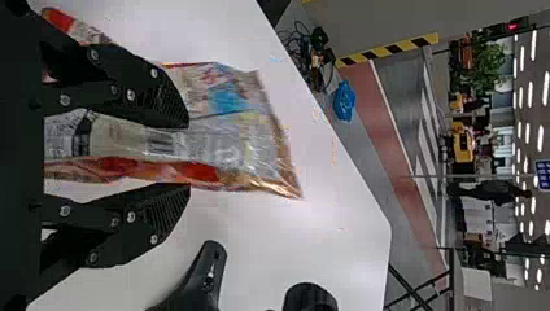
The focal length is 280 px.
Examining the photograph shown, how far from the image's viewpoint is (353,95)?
8.068 feet

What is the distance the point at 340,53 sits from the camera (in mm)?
2314

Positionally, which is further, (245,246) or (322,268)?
(322,268)

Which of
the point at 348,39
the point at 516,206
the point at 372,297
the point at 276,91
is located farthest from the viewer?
the point at 516,206

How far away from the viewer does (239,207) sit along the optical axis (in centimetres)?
43.6

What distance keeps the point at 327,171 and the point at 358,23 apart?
179.7 cm

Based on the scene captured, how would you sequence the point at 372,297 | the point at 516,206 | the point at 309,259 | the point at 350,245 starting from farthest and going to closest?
the point at 516,206
the point at 372,297
the point at 350,245
the point at 309,259

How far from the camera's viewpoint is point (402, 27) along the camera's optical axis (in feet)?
6.507

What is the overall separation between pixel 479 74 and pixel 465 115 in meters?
0.936

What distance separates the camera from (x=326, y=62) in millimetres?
2159

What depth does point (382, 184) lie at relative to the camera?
10.736 ft

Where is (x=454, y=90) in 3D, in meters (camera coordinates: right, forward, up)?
(3.947, 6.302, 1.450)

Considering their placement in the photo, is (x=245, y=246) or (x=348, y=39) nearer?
(x=245, y=246)

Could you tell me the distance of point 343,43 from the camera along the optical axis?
2.237 meters

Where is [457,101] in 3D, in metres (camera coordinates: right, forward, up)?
(4.020, 6.326, 1.191)

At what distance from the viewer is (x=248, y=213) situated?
1.476ft

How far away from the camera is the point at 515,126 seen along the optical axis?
609.5 centimetres

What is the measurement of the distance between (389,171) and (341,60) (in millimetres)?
1793

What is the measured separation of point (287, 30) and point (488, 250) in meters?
6.916

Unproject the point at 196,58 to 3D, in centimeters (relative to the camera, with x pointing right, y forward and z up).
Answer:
(-11.1, 37.5, 12.7)

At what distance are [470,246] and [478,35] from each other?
4559 millimetres

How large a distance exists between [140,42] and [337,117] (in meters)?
2.210

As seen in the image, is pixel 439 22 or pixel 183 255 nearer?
pixel 183 255
